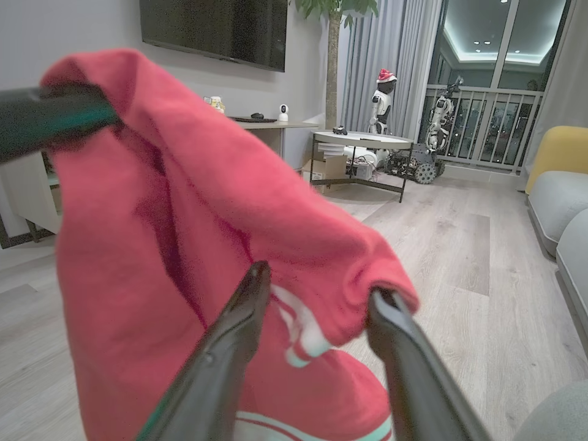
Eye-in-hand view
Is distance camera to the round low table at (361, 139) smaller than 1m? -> no
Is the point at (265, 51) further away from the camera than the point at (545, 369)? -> yes
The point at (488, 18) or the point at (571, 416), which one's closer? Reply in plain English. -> Between the point at (571, 416) and the point at (488, 18), the lens is nearest to the point at (571, 416).
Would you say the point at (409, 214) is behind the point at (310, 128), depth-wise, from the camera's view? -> no
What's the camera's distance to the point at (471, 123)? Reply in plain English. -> The depth of the point at (471, 123) is 3.50m.
